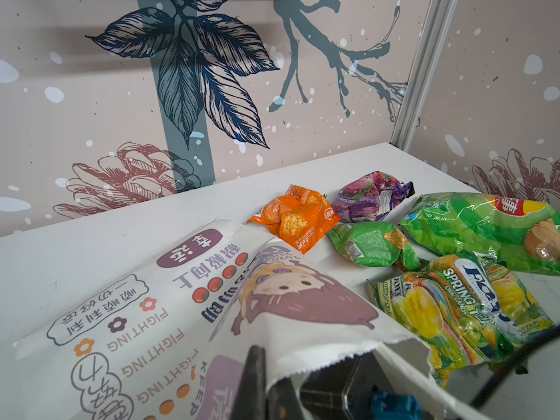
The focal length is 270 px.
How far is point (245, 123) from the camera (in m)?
0.59
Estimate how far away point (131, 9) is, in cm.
41.3
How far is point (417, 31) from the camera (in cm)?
65.9
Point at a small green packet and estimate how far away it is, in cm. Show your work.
Pixel: (372, 242)
Edge pixels: (331, 239), (412, 247)
Apparent size = sqrt((412 - 331)^2 + (247 - 239)^2) = 81 px
True size ≈ 11.9 cm
Depth = focal length * true size / apparent size = 270 * 11.9 / 81 = 39.7 cm
